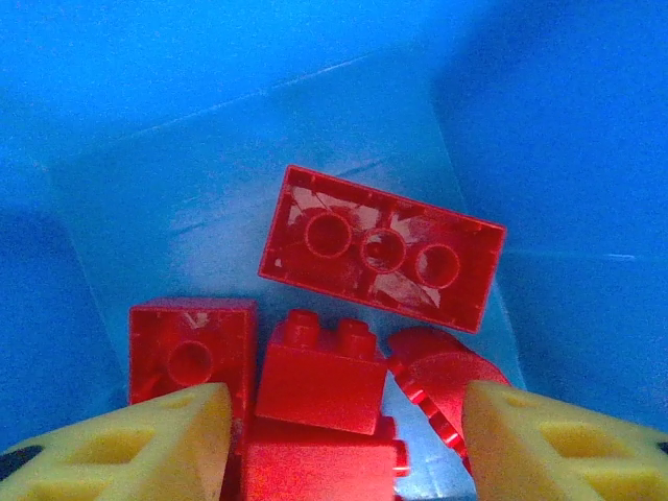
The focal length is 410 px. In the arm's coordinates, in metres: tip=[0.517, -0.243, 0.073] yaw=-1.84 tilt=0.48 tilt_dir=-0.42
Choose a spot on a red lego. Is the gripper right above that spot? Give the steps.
Red lego: pixel (349, 240)
Going straight down, the gripper lands at: (341, 389)
Gap right in the image ~ 0.003 m
Gap up in the image ~ 0.038 m
Image right, in the arm's axes = (cos(yaw), sin(yaw)) = (cos(-1.84), sin(-1.84)) = (-0.266, -0.964)
Image up, in the arm's axes = (-sin(yaw), cos(yaw)) = (0.964, -0.266)
Move = gap right * image right + gap up * image up = 0.003 * (-0.266, -0.964) + 0.038 * (0.964, -0.266) = (0.036, -0.013) m
Target = tip + move = (0.517, -0.243) + (0.036, -0.013) = (0.553, -0.256) m
Length of the move = sqrt(0.036**2 + (-0.013)**2) = 0.038 m
Lined up (within 0.02 m)? 0.038 >= 0.02, so no
